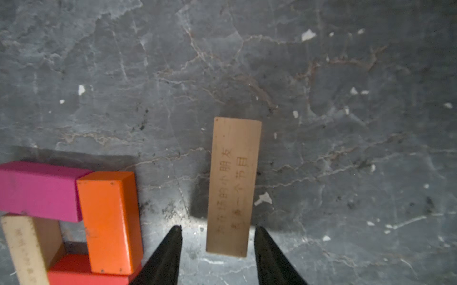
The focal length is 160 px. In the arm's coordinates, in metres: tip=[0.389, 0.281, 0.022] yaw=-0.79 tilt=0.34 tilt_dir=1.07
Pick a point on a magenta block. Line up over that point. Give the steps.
Magenta block: pixel (38, 191)
Spot straight below the gripper: (221, 233)
Offset right in the picture: about -0.113 m
Offset up in the picture: about 0.021 m
Picture right, in the arm's axes = (cos(yaw), sin(yaw)) = (cos(-0.79), sin(-0.79)) = (0.704, -0.710)
Picture up, in the arm's axes = (-sin(yaw), cos(yaw)) = (0.710, 0.704)
Move = offset right * picture right + offset up * picture up = -0.113 * (0.704, -0.710) + 0.021 * (0.710, 0.704) = (-0.065, 0.095) m
New position = tip + move = (0.389, 0.281) + (-0.065, 0.095) = (0.324, 0.376) m
Length of the move = sqrt((-0.065)^2 + 0.095^2) = 0.115 m
Lined up before moving (within 0.02 m)? 0.115 >= 0.02, so no
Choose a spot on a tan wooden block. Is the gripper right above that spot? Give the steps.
Tan wooden block: pixel (235, 133)
Spot straight below the gripper: (221, 233)
Offset right in the picture: about 0.007 m
Offset up in the picture: about 0.057 m
Picture right, in the arm's axes = (cos(yaw), sin(yaw)) = (cos(-0.79), sin(-0.79)) = (0.704, -0.710)
Picture up, in the arm's axes = (-sin(yaw), cos(yaw)) = (0.710, 0.704)
Move = offset right * picture right + offset up * picture up = 0.007 * (0.704, -0.710) + 0.057 * (0.710, 0.704) = (0.045, 0.035) m
New position = tip + move = (0.389, 0.281) + (0.045, 0.035) = (0.434, 0.316) m
Length of the move = sqrt(0.045^2 + 0.035^2) = 0.057 m
Lined up (within 0.02 m)? 0.057 >= 0.02, so no
